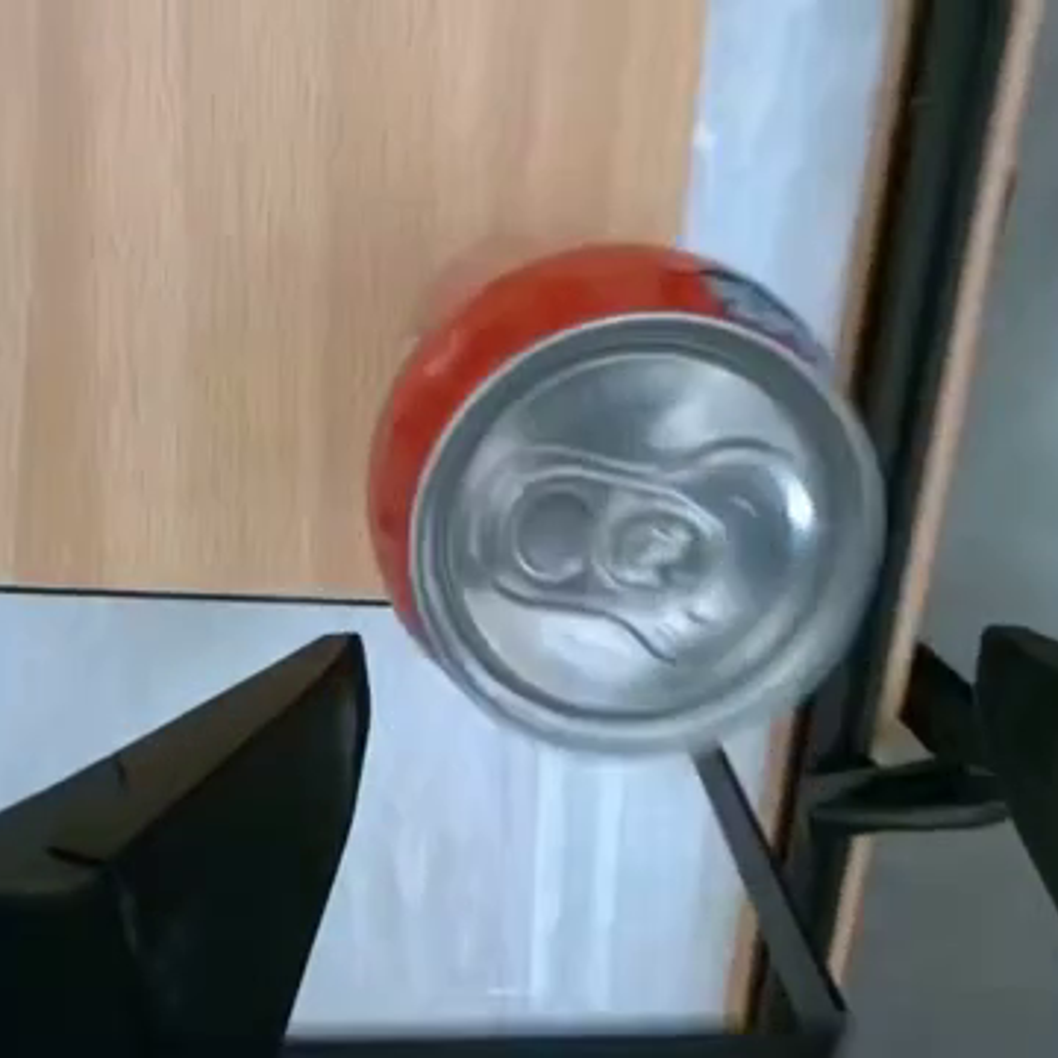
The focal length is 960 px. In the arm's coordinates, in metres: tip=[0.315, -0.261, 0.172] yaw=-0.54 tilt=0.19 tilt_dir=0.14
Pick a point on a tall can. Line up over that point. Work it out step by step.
Tall can: at (624, 483)
Spot straight below the gripper: (662, 671)
Gap right in the image ≈ -0.005 m
Gap up in the image ≈ 0.022 m
Image right, in the arm's axes = (cos(yaw), sin(yaw)) = (cos(-0.54), sin(-0.54)) = (0.858, -0.514)
Image up, in the arm's axes = (-sin(yaw), cos(yaw)) = (0.514, 0.858)
Move = gap right * image right + gap up * image up = -0.005 * (0.858, -0.514) + 0.022 * (0.514, 0.858) = (0.007, 0.021) m
Target = tip + move = (0.315, -0.261) + (0.007, 0.021) = (0.322, -0.240) m
Distance to move = sqrt(0.007^2 + 0.021^2) = 0.022 m
Lined up before moving (within 0.02 m)? 0.022 >= 0.02, so no
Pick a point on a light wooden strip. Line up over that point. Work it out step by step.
Light wooden strip: at (116, 207)
Spot straight below the gripper: (662, 671)
Gap right in the image ≈ -0.094 m
Gap up in the image ≈ 0.061 m
Image right, in the arm's axes = (cos(yaw), sin(yaw)) = (cos(-0.54), sin(-0.54)) = (0.858, -0.514)
Image up, in the arm's axes = (-sin(yaw), cos(yaw)) = (0.514, 0.858)
Move = gap right * image right + gap up * image up = -0.094 * (0.858, -0.514) + 0.061 * (0.514, 0.858) = (-0.049, 0.101) m
Target = tip + move = (0.315, -0.261) + (-0.049, 0.101) = (0.266, -0.160) m
Distance to move = sqrt((-0.049)^2 + 0.101^2) = 0.112 m
Lined up before moving (within 0.02 m)? 0.112 >= 0.02, so no
